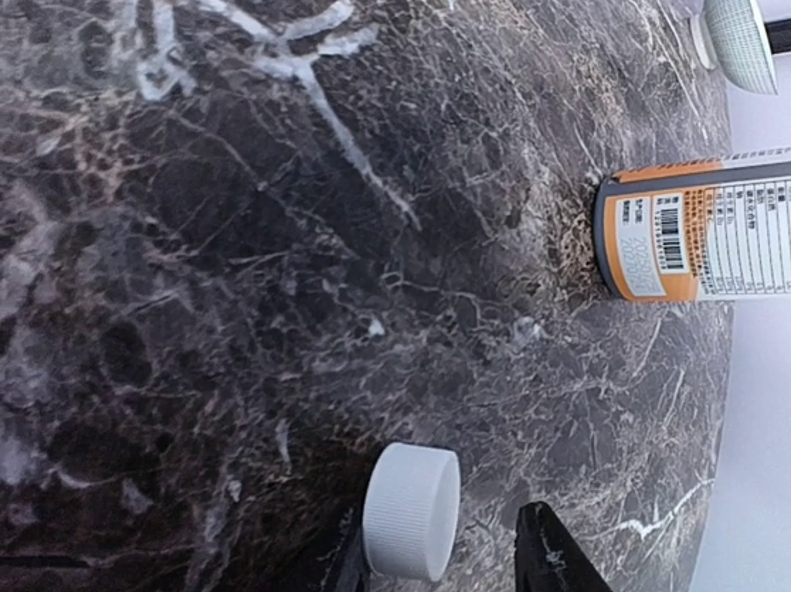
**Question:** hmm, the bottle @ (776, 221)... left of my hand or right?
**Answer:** Right.

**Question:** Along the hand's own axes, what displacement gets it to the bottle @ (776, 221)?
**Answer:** Right 10.2 centimetres, then up 5.0 centimetres, then forward 5.7 centimetres.

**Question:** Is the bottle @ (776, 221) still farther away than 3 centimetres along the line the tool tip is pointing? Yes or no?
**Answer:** Yes.

